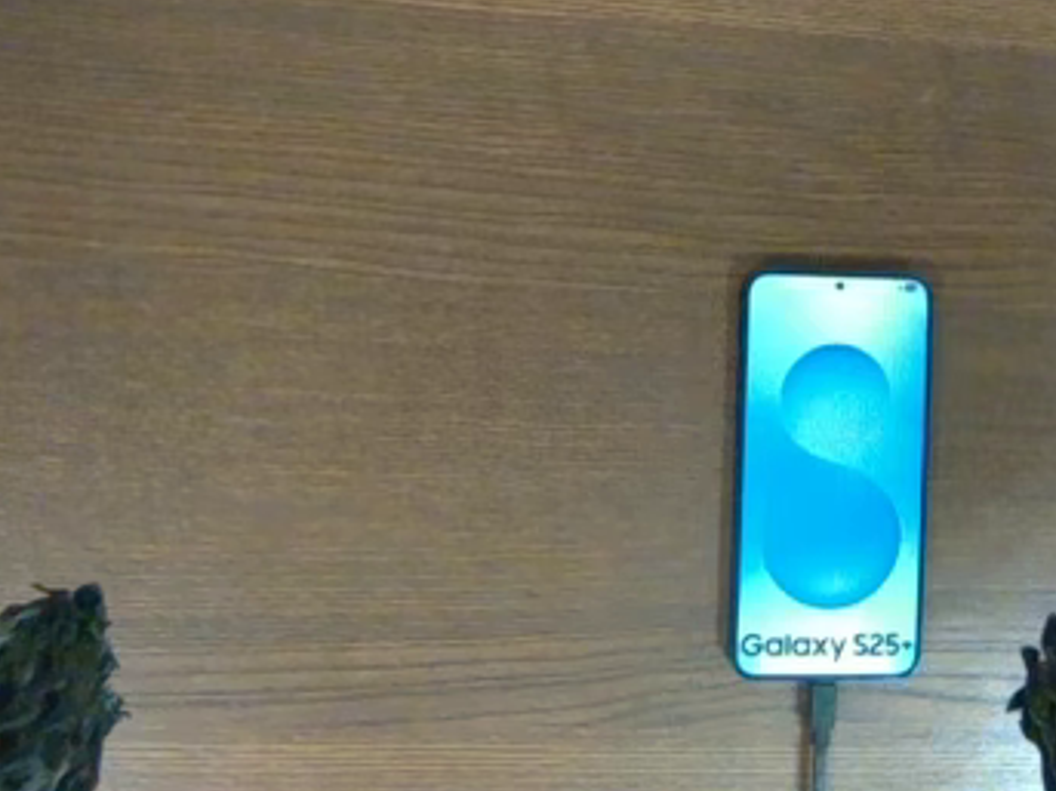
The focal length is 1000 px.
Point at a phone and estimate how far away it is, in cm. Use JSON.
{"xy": [838, 324], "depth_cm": 39.0}
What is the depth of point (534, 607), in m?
0.39
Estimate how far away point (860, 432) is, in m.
0.39
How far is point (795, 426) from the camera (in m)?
0.39
